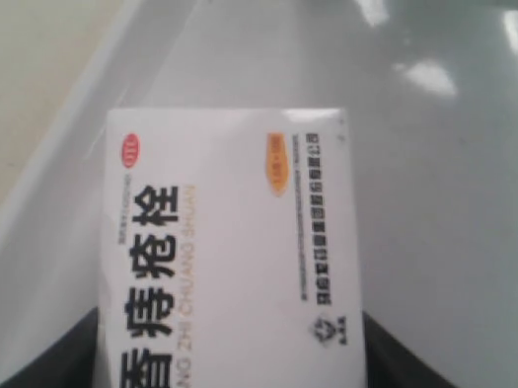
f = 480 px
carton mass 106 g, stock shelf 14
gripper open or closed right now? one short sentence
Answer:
It's open, with the dark jaws apart on either side of the box.
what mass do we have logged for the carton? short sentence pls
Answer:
The carton's logged mass is 106 g.
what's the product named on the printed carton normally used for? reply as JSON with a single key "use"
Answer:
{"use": "treating hemorrhoids"}
Relative to the gripper, how far over to the left or right is the tray at pixel (449,197) (metres)?
Answer:
0.062 right
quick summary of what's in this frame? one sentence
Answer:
A white medicine box with Chinese text is in front of the camera, over a smooth pale grey-white surface, with dark gripper parts at the bottom edge.
